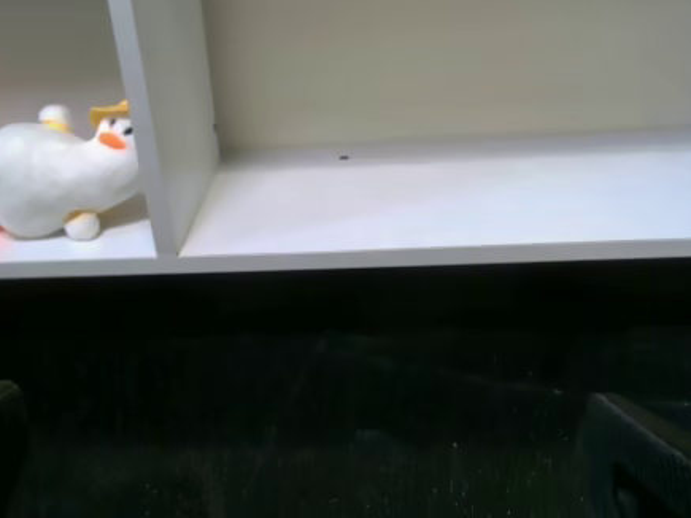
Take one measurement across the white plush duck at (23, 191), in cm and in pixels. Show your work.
True span: about 7.5 cm
Opposite edges: (21, 124), (26, 237)
Apparent span = sqrt((26 - 21)^2 + (237 - 124)^2) = 113 px
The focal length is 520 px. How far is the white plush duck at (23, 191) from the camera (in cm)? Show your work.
Distance = focal length * true span / apparent span = 520 * 7.5 / 113 = 34.5 cm
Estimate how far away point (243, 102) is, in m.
0.47
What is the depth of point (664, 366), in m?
0.33
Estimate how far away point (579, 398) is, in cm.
30.9
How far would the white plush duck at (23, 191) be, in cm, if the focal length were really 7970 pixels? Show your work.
Distance = focal length * true span / apparent span = 7970 * 7.5 / 113 = 529.0 cm
